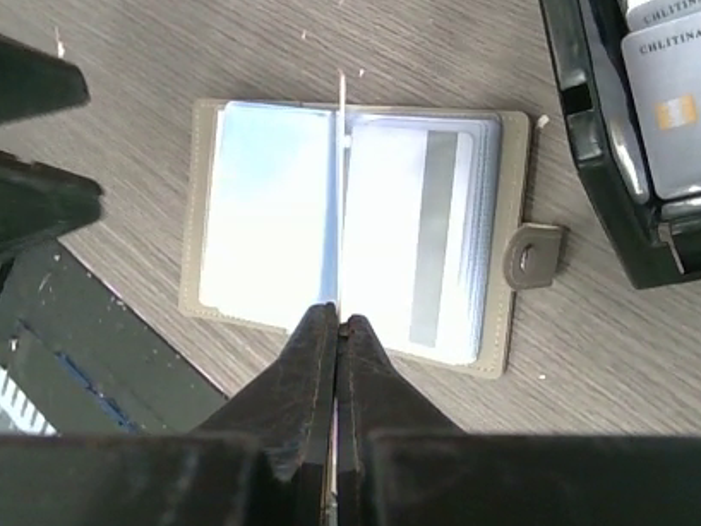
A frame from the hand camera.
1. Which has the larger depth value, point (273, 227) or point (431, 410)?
Point (273, 227)
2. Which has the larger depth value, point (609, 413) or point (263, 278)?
Point (263, 278)
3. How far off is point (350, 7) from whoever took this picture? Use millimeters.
Roughly 281 mm
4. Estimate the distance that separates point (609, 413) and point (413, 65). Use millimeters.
Roughly 154 mm
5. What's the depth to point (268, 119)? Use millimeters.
Roughly 293 mm
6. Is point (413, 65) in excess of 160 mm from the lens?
Yes
